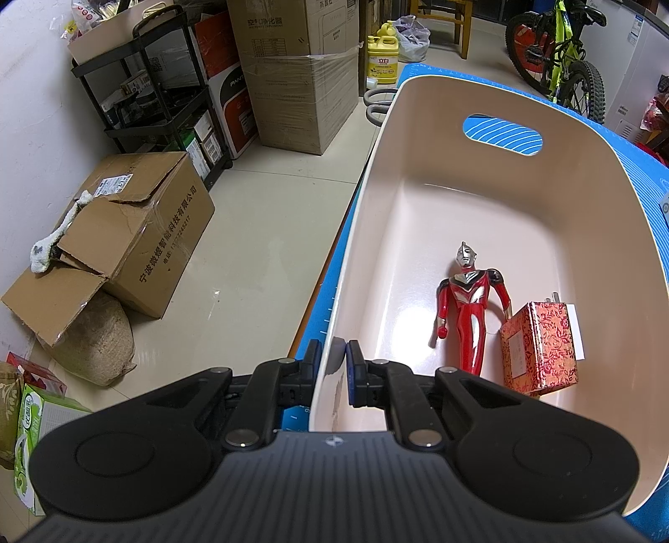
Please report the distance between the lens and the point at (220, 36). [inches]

25.8 inches.

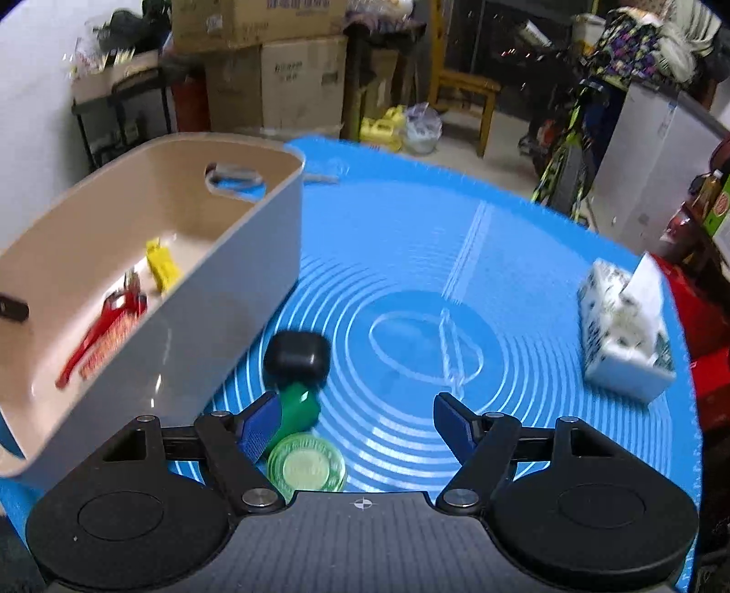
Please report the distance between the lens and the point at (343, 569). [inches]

1.6 inches.

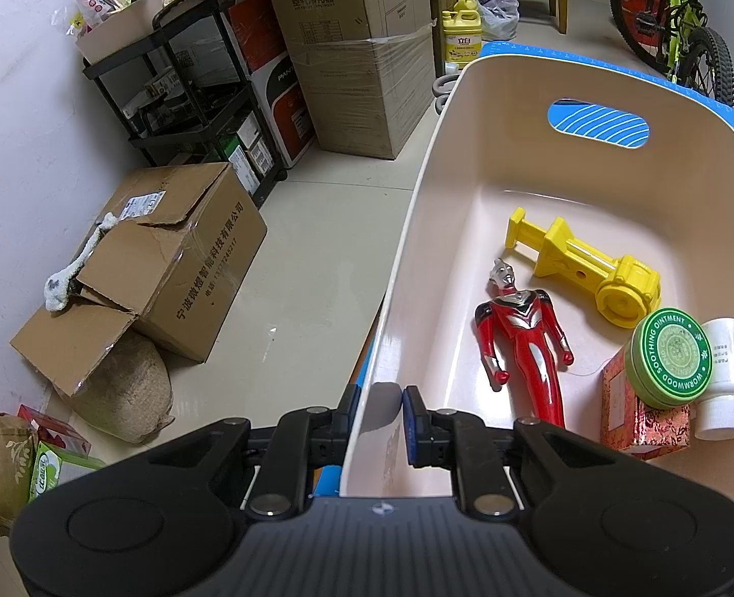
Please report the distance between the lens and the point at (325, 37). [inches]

28.1 inches.

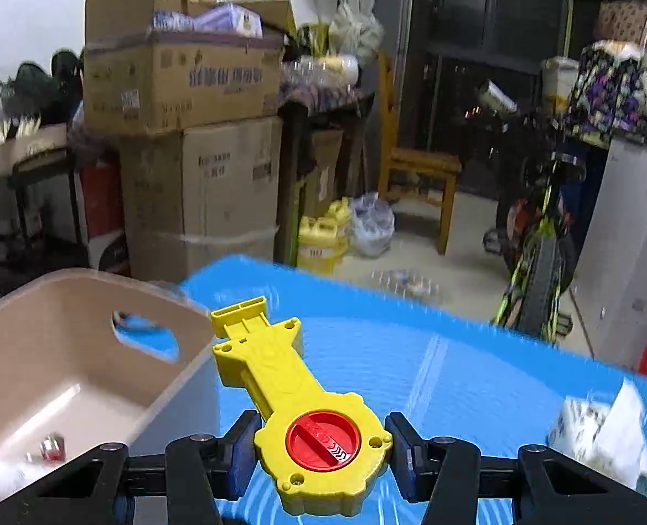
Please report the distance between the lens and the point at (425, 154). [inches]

78.9 inches.

